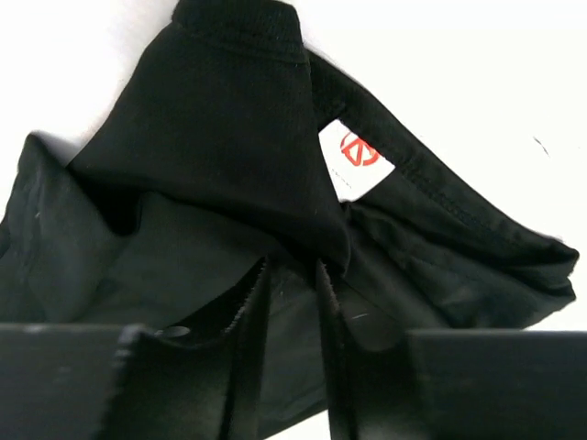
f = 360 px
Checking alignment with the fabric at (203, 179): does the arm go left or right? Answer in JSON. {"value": "left"}
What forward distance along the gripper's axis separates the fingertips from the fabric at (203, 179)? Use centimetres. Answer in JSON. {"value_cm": 1.5}
